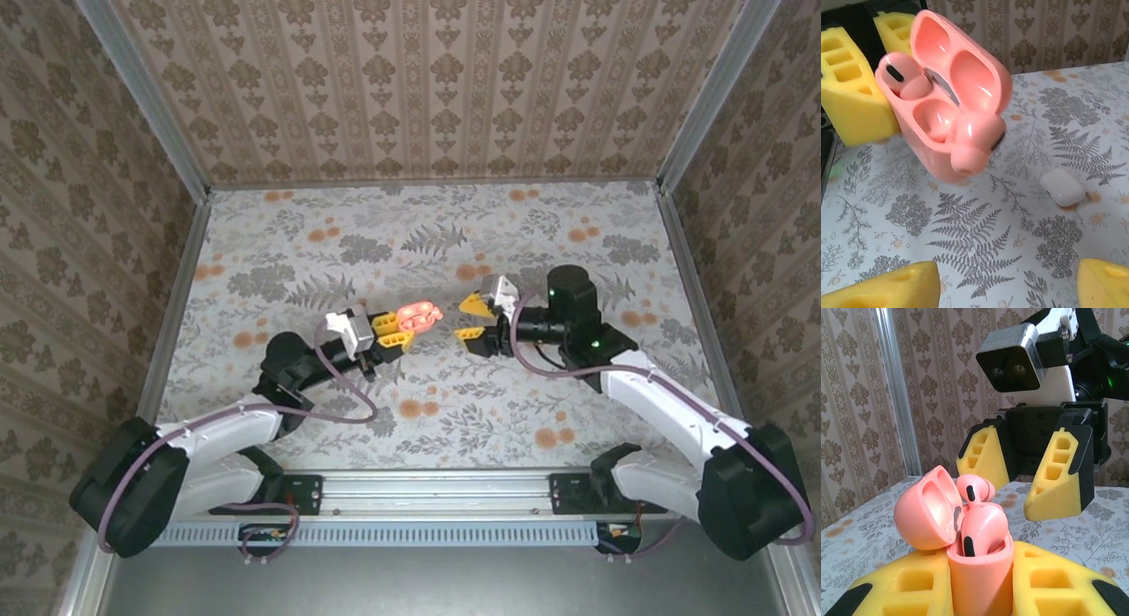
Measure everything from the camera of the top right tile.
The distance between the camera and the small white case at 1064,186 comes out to 0.392 m.
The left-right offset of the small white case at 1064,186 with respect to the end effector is 0.079 m right.
